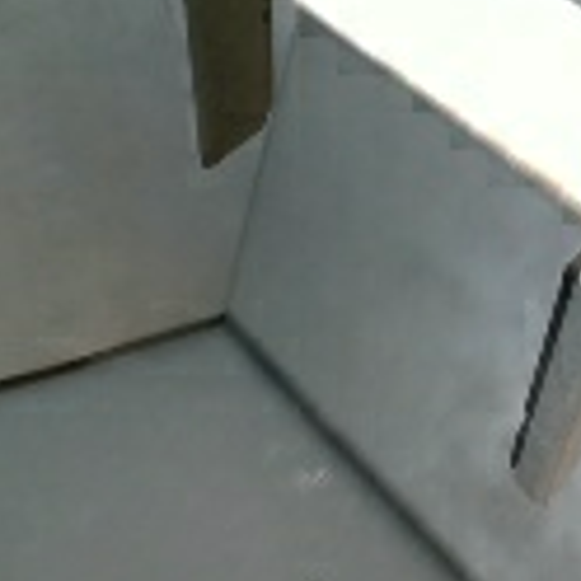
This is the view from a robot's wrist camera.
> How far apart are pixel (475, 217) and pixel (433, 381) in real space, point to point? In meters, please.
Approximately 0.102 m
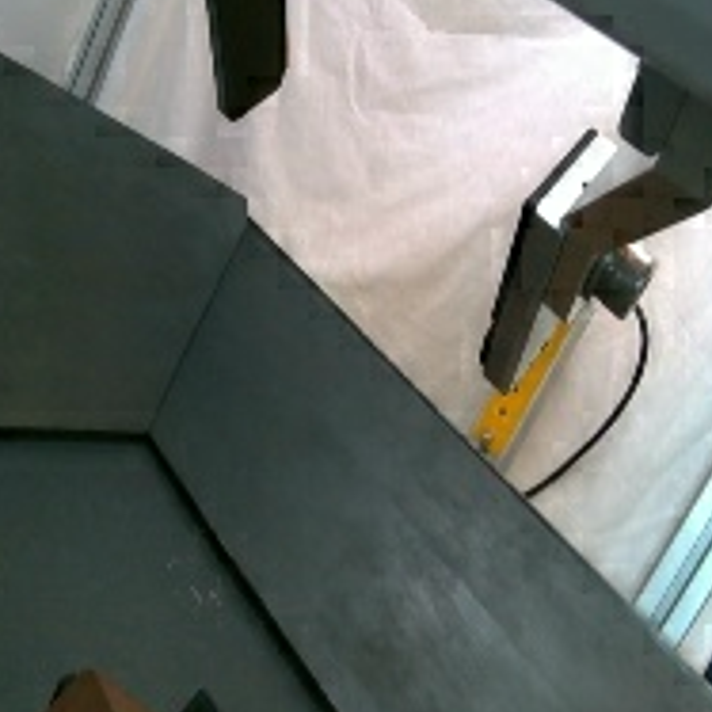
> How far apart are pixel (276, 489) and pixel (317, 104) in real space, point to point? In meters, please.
Approximately 0.402 m
